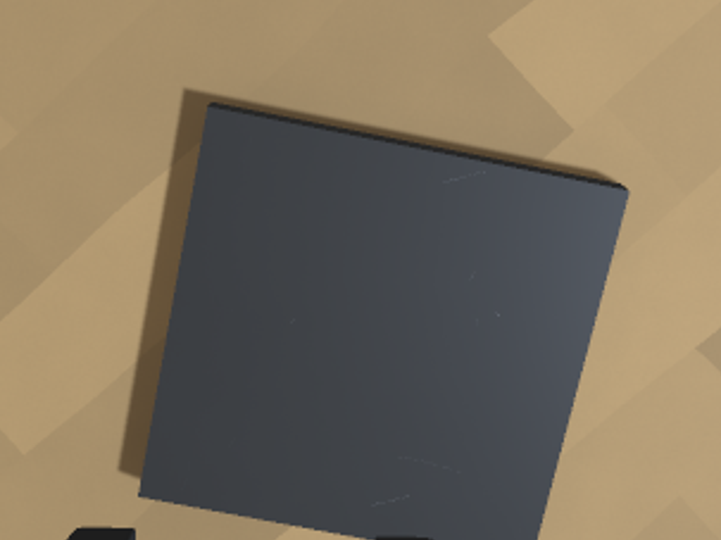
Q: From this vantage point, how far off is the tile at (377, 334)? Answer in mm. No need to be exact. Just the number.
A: 228
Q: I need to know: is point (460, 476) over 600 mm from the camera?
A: nope
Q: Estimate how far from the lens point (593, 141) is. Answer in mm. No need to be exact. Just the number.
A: 223
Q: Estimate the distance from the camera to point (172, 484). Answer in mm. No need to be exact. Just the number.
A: 238
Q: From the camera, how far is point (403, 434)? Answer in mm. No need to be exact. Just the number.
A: 235
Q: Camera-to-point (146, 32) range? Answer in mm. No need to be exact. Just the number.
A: 214
